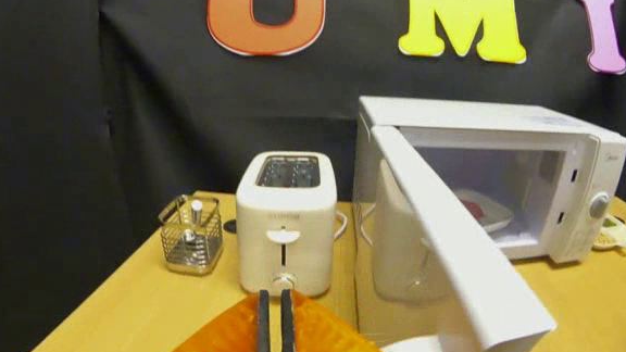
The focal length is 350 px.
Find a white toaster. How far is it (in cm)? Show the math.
Pixel: (287, 220)
Edges: (237, 224), (334, 224)
Size in pixels = 334 − 237 = 97 px
True size ≈ 10.5 cm
Depth = focal length × true size / size in pixels = 350 × 10.5 / 97 = 37.9 cm
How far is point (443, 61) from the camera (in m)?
0.70
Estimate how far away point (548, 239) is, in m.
0.40
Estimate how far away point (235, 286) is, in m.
0.41
